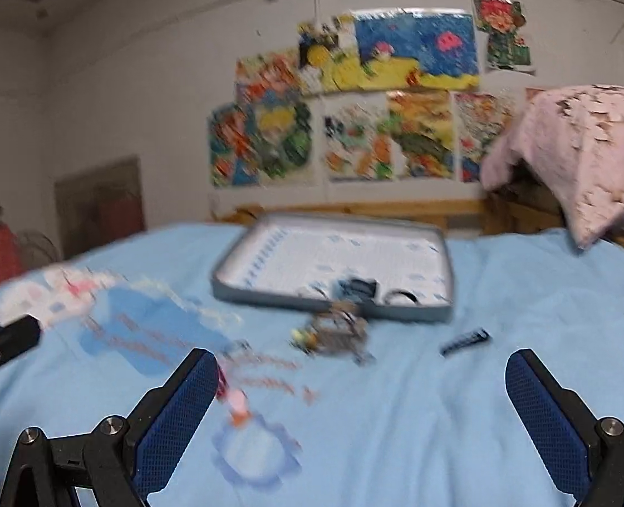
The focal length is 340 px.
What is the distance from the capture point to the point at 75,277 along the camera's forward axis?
51.1 centimetres

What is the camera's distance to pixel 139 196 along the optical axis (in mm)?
1704

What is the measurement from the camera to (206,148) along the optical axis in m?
1.531

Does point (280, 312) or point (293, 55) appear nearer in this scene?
point (280, 312)

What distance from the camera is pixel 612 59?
36.21 inches

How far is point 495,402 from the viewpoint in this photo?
0.222 m

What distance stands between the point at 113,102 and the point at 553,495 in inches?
88.63

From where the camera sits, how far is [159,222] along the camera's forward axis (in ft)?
5.585

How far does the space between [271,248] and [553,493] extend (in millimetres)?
557

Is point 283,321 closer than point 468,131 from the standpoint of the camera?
Yes

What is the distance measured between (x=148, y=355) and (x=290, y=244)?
0.349m

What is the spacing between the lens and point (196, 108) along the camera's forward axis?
149.9 cm

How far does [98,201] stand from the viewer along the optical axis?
1810 millimetres

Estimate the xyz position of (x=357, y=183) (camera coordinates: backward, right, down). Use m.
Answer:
(-1.391, 0.183, -0.288)

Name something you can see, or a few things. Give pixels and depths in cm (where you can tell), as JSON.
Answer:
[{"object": "shallow grey tray", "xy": [245, 294], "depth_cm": 48.0}, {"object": "red tasselled cord", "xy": [222, 382]}, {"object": "pink cloth", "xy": [613, 152], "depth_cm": 44.5}, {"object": "dark hair clip", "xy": [465, 341], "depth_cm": 32.8}]

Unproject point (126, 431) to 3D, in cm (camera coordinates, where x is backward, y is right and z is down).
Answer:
(-6.5, -4.5, 4.1)

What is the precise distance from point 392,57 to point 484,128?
48.3 centimetres

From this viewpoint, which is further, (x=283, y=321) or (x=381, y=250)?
(x=381, y=250)
